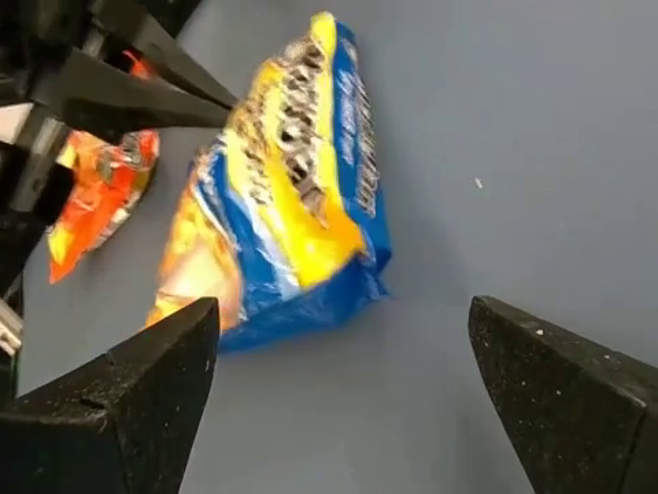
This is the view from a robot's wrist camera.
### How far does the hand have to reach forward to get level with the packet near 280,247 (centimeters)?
3.8 centimeters from the fingertips.

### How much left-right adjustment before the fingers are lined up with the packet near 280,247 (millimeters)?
21 millimeters to the left, roughly.

